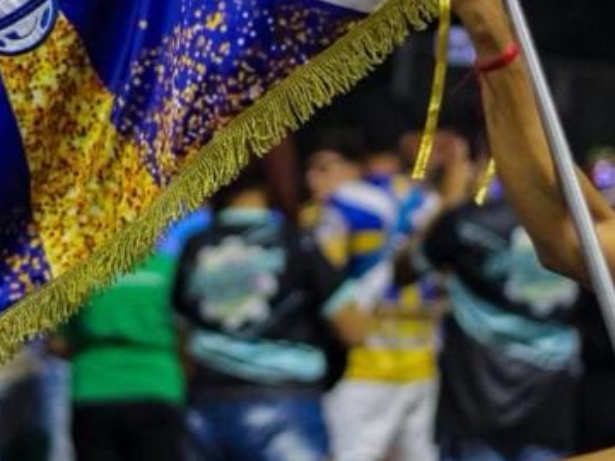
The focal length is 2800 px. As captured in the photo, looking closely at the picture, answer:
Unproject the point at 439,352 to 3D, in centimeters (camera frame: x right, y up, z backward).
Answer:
(49, -45, -1031)

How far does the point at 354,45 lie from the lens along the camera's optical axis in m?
4.85

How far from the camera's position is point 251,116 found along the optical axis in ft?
15.8

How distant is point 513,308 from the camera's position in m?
9.64

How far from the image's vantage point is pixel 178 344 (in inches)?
408

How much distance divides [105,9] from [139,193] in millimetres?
330

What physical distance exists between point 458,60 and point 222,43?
10.1 m

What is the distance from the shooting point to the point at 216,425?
922 centimetres

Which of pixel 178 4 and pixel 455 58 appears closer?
pixel 178 4

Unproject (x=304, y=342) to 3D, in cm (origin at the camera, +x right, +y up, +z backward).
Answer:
(-1, -37, -920)

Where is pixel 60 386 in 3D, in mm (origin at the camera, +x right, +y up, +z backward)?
(-1091, -692, -12366)

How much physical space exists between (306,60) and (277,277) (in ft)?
14.2

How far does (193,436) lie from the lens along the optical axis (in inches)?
366

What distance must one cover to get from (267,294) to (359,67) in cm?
434

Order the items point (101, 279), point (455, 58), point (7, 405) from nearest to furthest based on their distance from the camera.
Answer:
point (101, 279), point (7, 405), point (455, 58)

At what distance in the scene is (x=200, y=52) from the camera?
4828 millimetres

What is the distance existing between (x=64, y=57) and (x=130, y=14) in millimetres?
139

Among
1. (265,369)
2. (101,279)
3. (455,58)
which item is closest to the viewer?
(101,279)

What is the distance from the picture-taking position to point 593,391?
10510 millimetres

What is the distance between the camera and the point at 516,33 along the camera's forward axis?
4.45m

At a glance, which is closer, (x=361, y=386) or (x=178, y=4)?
(x=178, y=4)

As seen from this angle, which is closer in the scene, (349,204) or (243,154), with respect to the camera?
(243,154)

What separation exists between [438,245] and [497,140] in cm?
497
